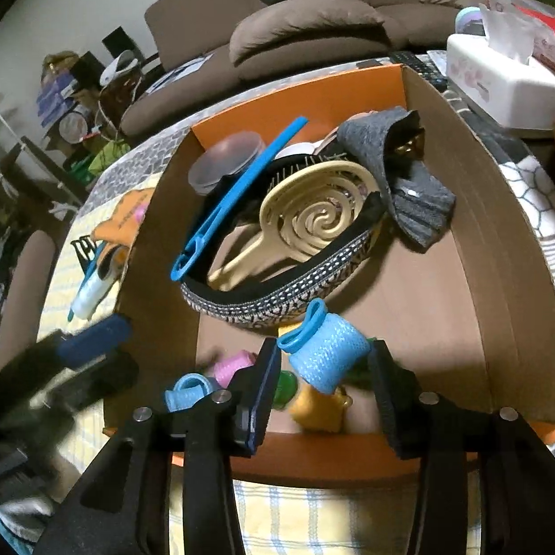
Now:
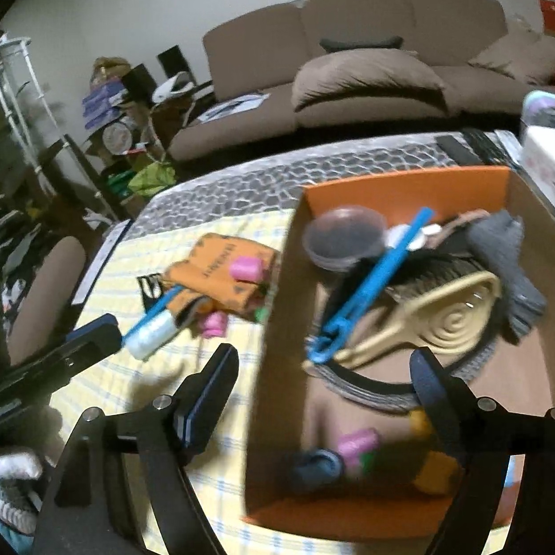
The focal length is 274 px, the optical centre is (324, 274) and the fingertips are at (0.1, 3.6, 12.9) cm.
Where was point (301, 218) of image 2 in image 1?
[188, 154]
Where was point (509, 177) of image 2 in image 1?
[403, 73]
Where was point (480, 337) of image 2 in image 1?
[344, 234]
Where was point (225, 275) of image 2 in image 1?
[133, 222]
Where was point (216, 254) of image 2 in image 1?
[131, 206]
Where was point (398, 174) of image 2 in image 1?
[280, 91]
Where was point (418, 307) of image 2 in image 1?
[264, 208]
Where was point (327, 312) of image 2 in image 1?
[190, 233]
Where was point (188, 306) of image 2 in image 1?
[108, 257]
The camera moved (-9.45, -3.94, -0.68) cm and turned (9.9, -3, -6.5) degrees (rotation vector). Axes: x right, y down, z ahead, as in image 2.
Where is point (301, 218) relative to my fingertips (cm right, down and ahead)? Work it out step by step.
Same point in image 1: (188, 154)
Lens distortion: too large to triangulate
Estimated depth: about 27.4 cm
Right of the camera = (x - centre x) * depth / focal length = (301 - 324) * 27.4 / 274 = -2.3 cm
Down from the camera = (y - centre y) * depth / focal length = (218 - 274) * 27.4 / 274 = -5.6 cm
Offset = (right, down, depth) - fingertips = (-2.3, -5.6, 27.4) - (0.1, 3.6, 12.9) = (-2.4, -9.2, 14.5) cm
Would the fingertips close on that exact spot? no
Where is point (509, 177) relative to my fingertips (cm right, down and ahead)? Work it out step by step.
Same point in image 1: (403, 73)
Lens distortion: too large to triangulate
Estimated depth: about 23.6 cm
Right of the camera: about 20.4 cm
Down from the camera: about -10.6 cm
Offset = (right, down, depth) - fingertips = (20.4, -10.6, 23.6) - (0.1, 3.6, 12.9) = (20.3, -14.2, 10.7) cm
Would the fingertips close on that exact spot? no
